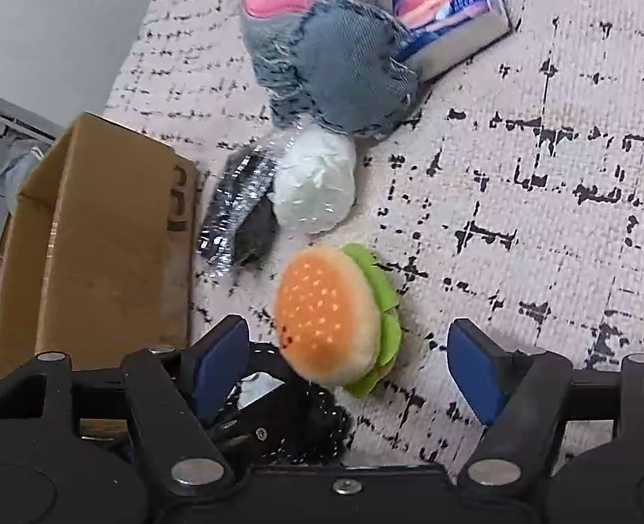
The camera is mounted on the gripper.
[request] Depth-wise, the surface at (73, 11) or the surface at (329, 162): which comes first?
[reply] The surface at (329, 162).
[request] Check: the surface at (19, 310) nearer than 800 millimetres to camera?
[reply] Yes.
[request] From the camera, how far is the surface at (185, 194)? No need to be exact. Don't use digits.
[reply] Three hundred thirty-four millimetres.
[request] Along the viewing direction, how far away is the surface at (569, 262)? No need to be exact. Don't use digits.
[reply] One hundred fifty-four millimetres.
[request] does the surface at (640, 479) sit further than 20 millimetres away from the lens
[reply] Yes.
